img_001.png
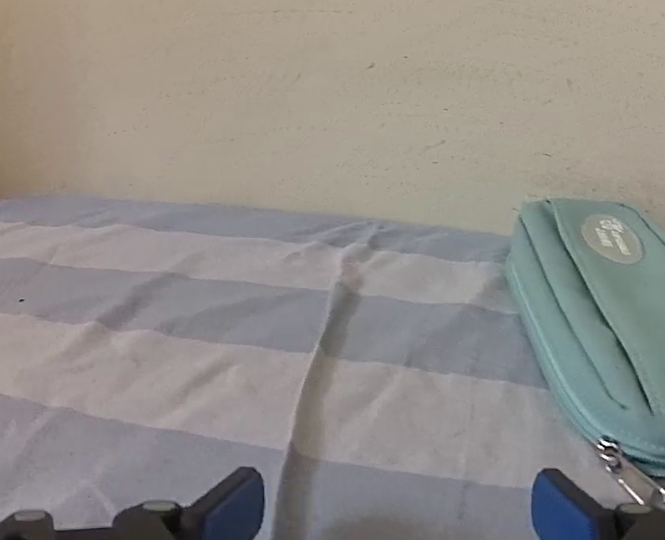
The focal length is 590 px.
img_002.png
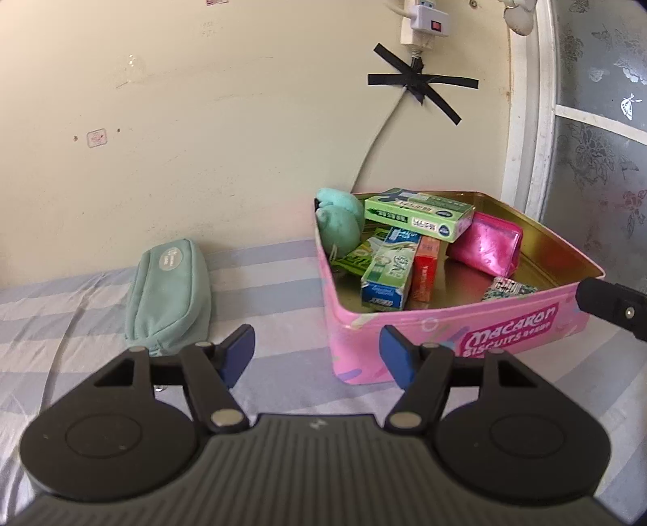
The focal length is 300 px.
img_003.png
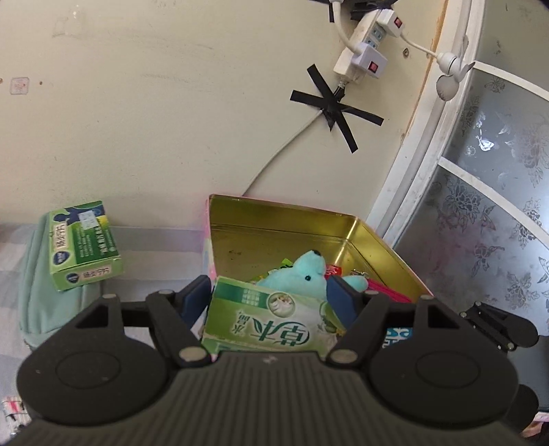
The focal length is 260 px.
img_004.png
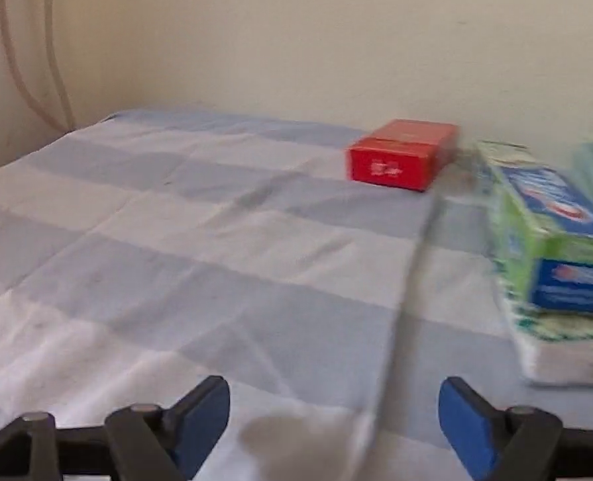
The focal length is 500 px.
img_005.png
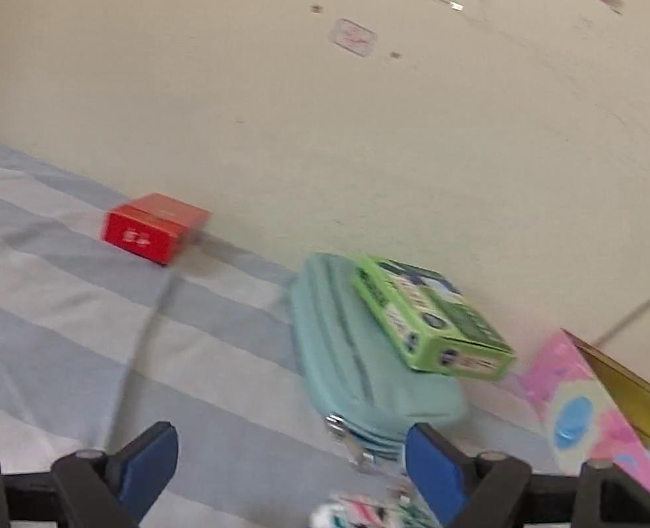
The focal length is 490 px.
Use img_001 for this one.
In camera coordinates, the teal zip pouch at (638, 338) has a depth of twenty-one centimetres.
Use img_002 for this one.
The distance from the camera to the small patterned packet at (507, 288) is twenty-nine centimetres.
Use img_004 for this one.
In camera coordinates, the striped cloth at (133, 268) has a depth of twenty-five centimetres.
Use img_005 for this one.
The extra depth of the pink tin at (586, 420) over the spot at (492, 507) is twenty-seven centimetres.
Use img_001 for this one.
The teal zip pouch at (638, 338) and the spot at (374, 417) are eleven centimetres apart.
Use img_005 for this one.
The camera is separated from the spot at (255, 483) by twenty centimetres.
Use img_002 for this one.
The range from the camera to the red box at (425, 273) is thirty centimetres.
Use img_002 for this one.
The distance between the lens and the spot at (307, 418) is six centimetres.
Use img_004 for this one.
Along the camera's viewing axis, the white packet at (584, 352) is sixteen centimetres out.
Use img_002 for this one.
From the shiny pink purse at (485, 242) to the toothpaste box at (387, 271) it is seventeen centimetres.
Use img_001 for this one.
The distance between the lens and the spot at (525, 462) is nineteen centimetres.
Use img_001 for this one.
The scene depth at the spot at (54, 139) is forty-four centimetres.
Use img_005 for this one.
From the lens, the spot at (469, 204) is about forty-five centimetres away.
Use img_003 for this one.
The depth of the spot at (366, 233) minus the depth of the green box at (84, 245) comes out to twenty-six centimetres.
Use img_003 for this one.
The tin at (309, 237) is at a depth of fifty centimetres.
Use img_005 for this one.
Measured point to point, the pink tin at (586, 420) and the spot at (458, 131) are twenty-seven centimetres apart.
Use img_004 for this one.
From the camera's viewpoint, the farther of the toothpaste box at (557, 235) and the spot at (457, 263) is the spot at (457, 263).
